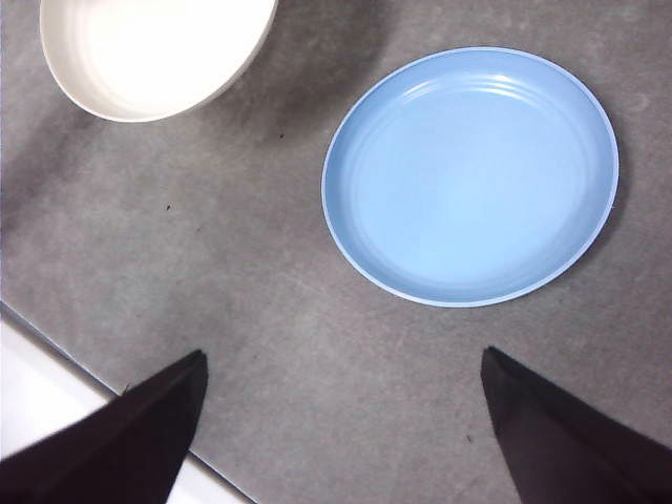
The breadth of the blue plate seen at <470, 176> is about 19.9 cm.
